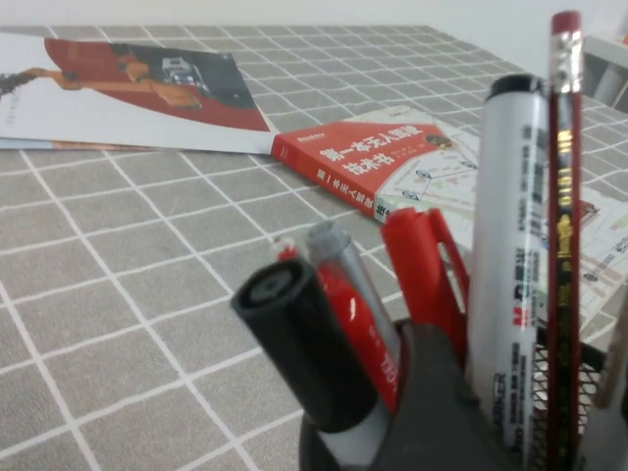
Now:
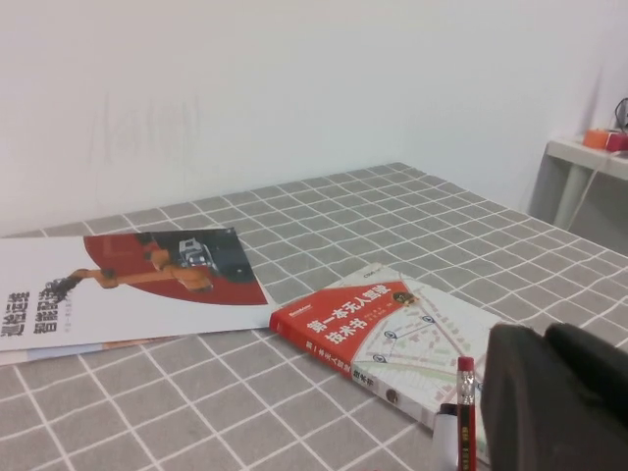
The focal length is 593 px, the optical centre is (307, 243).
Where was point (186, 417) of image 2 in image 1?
[158, 232]
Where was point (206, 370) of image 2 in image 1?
[188, 187]
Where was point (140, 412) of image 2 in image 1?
[96, 220]
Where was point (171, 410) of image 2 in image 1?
[137, 223]
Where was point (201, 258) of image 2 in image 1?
[189, 78]
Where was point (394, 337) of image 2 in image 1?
[429, 176]
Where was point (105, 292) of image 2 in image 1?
[64, 93]
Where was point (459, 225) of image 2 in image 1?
hidden
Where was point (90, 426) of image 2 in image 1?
[26, 226]
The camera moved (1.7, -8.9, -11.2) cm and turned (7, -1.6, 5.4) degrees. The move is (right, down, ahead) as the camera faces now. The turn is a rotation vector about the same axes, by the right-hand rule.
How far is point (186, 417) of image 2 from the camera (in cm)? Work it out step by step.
In image 1: (158, 232)
Lens distortion: small
Without the rotation = (158, 232) rotated by (-7, 1.6, -5.4) degrees = (178, 318)
Parallax in y = 318 - 417 = -99 px
Pixels from centre = 318 - 243 = 75 px
Depth = (focal length * move down - pixels from centre * move ahead) / parallax = (593 * (-8.9) - 75 * (-11.2)) / (-99) = (-5277.7 - (-840)) / (-99) = -4437.7 / (-99) = 44.8 cm
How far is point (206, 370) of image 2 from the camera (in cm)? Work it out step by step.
In image 1: (188, 187)
Lens distortion: small
Without the rotation = (188, 187) rotated by (-7, 1.6, -5.4) degrees = (204, 270)
Parallax in y = 270 - 370 = -100 px
Pixels from centre = 270 - 243 = 27 px
Depth = (focal length * move down - pixels from centre * move ahead) / parallax = (593 * (-8.9) - 27 * (-11.2)) / (-100) = (-5277.7 - (-302.4)) / (-100) = -4975.3 / (-100) = 49.8 cm
